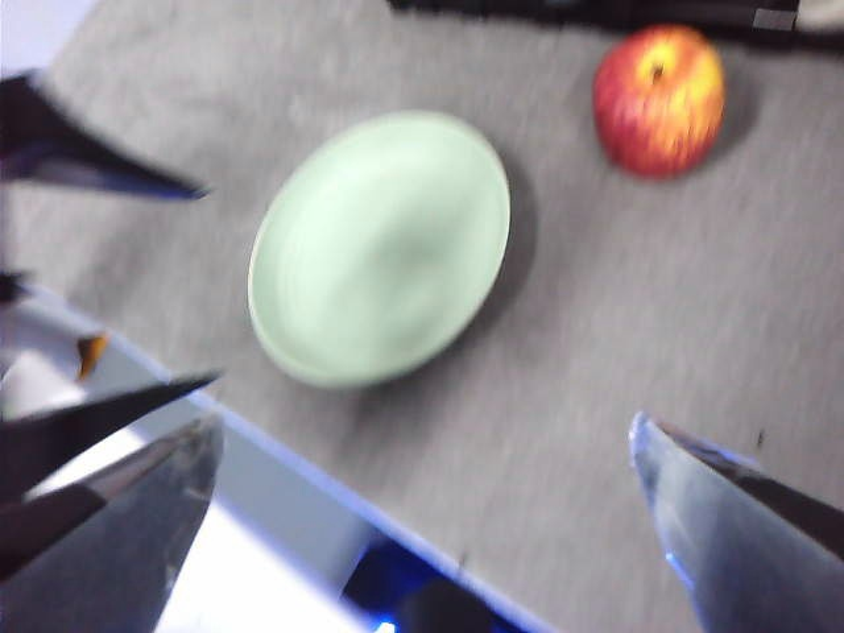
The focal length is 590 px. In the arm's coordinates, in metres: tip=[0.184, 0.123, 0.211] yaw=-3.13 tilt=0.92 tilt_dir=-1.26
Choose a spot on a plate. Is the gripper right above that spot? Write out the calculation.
Plate: pixel (381, 245)
Going straight down, the gripper lands at: (572, 545)
Gap right in the picture ≈ -0.117 m
Gap up in the picture ≈ 0.208 m
Picture right, in the arm's axes = (cos(yaw), sin(yaw)) = (cos(-3.13), sin(-3.13)) = (-1.000, -0.012)
Picture up, in the arm's axes = (-sin(yaw), cos(yaw)) = (0.012, -1.000)
Move = gap right × picture right + gap up × picture up = -0.117 × (-1.000, -0.012) + 0.208 × (0.012, -1.000) = (0.119, -0.207) m
New position = tip + move = (0.184, 0.123) + (0.119, -0.207) = (0.303, -0.084) m
Distance to move = √(0.119² + (-0.207)²) = 0.239 m
Lined up (within 0.02 m)? 0.239 ≥ 0.02, so no
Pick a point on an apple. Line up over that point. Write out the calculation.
Apple: pixel (658, 98)
Going straight down, the gripper lands at: (572, 545)
Gap right in the picture ≈ 0.076 m
Gap up in the picture ≈ 0.208 m
Picture right, in the arm's axes = (cos(yaw), sin(yaw)) = (cos(-3.13), sin(-3.13)) = (-1.000, -0.012)
Picture up, in the arm's axes = (-sin(yaw), cos(yaw)) = (0.012, -1.000)
Move = gap right × picture right + gap up × picture up = 0.076 × (-1.000, -0.012) + 0.208 × (0.012, -1.000) = (-0.074, -0.209) m
New position = tip + move = (0.184, 0.123) + (-0.074, -0.209) = (0.110, -0.086) m
Distance to move = √((-0.074)² + (-0.209)²) = 0.222 m
Already lined up (within 0.02 m)? 0.222 ≥ 0.02, so no
